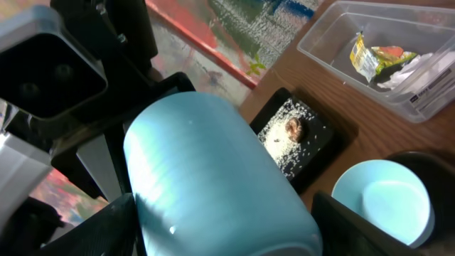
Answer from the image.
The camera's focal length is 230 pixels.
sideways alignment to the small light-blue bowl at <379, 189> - right 226 mm
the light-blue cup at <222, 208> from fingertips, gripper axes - left 1 mm / up 19 mm / back 18 mm
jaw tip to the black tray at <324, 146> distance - 368 mm
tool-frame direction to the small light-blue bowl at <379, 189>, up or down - down
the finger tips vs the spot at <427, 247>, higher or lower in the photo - higher
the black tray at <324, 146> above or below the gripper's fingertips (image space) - above
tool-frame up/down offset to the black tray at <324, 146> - down 135 mm
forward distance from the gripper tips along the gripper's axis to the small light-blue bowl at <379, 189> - 198 mm
